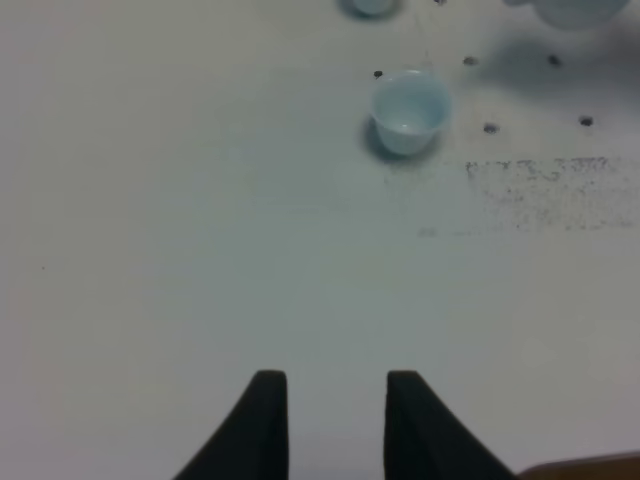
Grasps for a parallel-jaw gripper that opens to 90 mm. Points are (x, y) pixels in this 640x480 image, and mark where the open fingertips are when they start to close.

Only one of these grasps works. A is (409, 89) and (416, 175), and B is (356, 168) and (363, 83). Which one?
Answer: A

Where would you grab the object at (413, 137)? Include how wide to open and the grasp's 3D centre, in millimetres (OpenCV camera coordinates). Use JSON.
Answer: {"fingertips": [[351, 121], [460, 140]], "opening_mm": 78, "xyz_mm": [56, -79, 427]}

